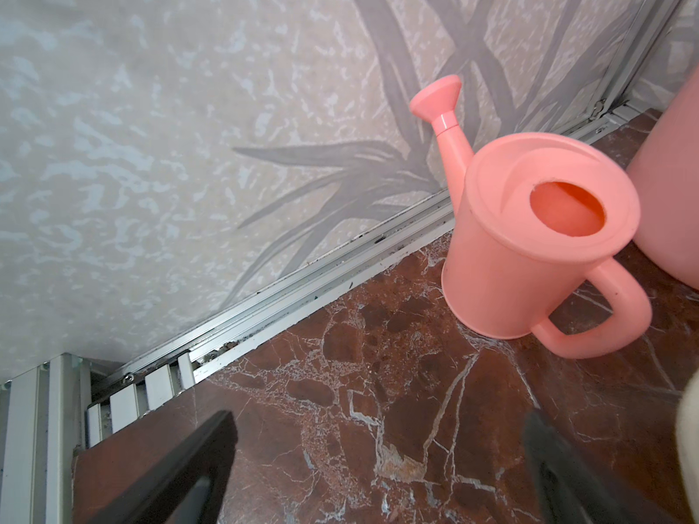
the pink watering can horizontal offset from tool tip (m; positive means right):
0.11
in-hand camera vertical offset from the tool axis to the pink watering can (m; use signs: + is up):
0.04
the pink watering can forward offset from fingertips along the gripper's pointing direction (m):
0.12
